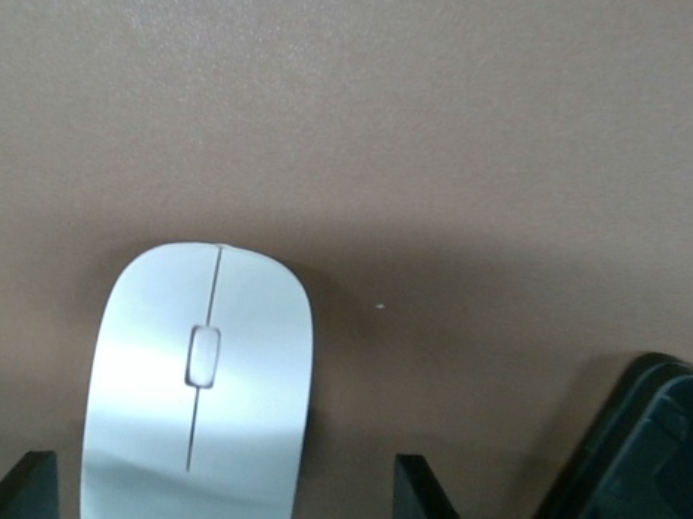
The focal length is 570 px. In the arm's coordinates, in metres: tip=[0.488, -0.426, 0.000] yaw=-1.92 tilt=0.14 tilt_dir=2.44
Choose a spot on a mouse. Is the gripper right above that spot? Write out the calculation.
Mouse: at (196, 416)
Going straight down, the gripper lands at: (226, 467)
Gap right in the image ≈ -0.006 m
Gap up in the image ≈ 0.022 m
Image right, in the arm's axes = (cos(yaw), sin(yaw)) = (cos(-1.92), sin(-1.92)) = (-0.342, -0.940)
Image up, in the arm's axes = (-sin(yaw), cos(yaw)) = (0.940, -0.342)
Move = gap right * image right + gap up * image up = -0.006 * (-0.342, -0.940) + 0.022 * (0.940, -0.342) = (0.023, -0.002) m
Target = tip + move = (0.488, -0.426) + (0.023, -0.002) = (0.511, -0.428) m
Distance to move = sqrt(0.023^2 + (-0.002)^2) = 0.023 m
Lined up (within 0.02 m)? 0.023 >= 0.02, so no
